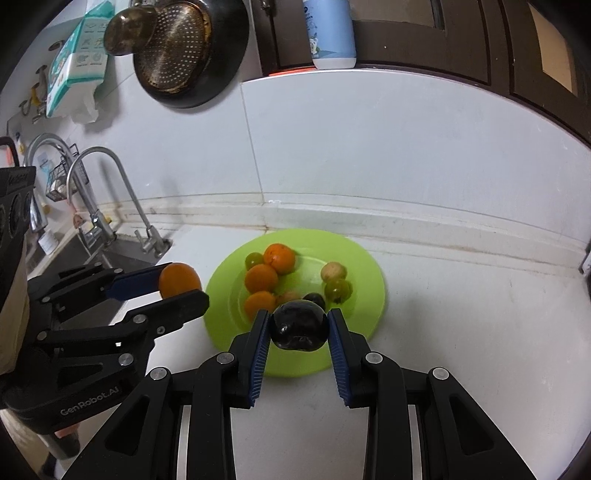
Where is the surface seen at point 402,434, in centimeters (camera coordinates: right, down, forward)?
(2.7, 4.7, 4.1)

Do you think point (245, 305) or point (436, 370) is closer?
point (436, 370)

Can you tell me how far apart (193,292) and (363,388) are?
0.343 feet

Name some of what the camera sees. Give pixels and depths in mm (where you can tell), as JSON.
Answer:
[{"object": "small dark fruit", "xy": [314, 298]}, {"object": "blue-and-white bottle", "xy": [328, 31]}, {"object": "held dark fruit", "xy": [299, 325], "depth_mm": 107}, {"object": "round green plate", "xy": [364, 302], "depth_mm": 241}]

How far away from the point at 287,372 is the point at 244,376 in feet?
0.455

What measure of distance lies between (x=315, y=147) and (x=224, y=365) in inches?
11.44

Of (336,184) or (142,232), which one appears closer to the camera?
(336,184)

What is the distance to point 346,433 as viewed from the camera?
0.153 metres

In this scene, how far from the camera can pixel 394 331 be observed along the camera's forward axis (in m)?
0.225

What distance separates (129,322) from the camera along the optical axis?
8.5 centimetres

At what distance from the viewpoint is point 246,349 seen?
0.270 feet

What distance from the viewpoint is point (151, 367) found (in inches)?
8.37

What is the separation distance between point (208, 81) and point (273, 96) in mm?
95

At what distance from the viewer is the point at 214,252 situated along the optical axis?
1.195 ft

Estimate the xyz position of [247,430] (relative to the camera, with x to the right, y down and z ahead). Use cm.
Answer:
(-4.8, 16.5, 16.2)

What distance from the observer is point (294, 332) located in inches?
4.15

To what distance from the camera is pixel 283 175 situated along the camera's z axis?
33.5 centimetres

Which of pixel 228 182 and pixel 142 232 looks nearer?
pixel 228 182
